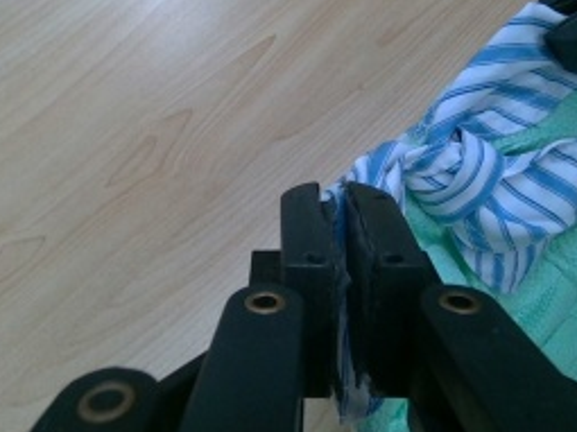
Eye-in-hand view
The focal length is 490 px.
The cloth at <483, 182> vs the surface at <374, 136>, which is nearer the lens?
cloth at <483, 182>

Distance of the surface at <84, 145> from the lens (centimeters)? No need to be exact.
26

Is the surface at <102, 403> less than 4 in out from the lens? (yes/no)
Yes.

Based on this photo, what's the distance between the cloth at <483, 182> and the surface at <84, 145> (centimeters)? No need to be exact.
21

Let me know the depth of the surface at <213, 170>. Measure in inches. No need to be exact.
10

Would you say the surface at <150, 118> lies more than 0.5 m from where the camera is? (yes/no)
No.

